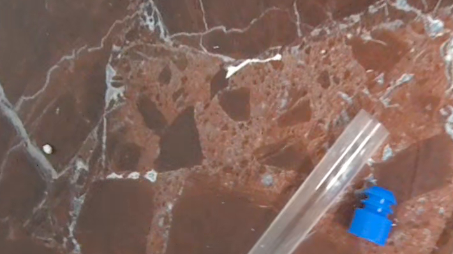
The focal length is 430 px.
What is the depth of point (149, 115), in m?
0.21
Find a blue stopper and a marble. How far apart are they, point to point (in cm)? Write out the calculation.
Blue stopper: pixel (372, 225), depth ≈ 17.0 cm
Marble: pixel (122, 0), depth ≈ 21.2 cm
Offset across the image ≈ 15.3 cm
Depth offset = 21.2 − 17.0 = 4.2 cm
Distance = √(offset across the image² + depth offset²) = √(15.3² + 4.2²) = 15.9 cm
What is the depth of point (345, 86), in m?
0.19
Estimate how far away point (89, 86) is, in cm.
21.7
